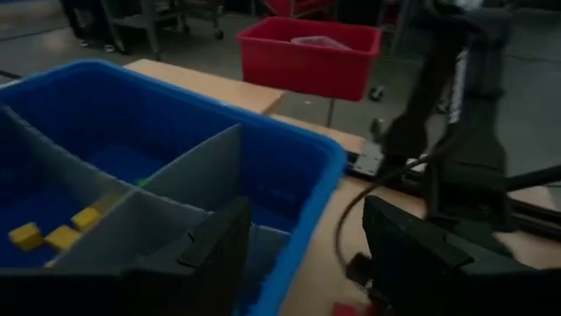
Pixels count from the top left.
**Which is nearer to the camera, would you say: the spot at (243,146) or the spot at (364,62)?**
The spot at (243,146).

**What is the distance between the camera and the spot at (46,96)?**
20.3 inches.

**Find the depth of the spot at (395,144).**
23.3 inches.

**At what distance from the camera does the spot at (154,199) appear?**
13.7 inches.

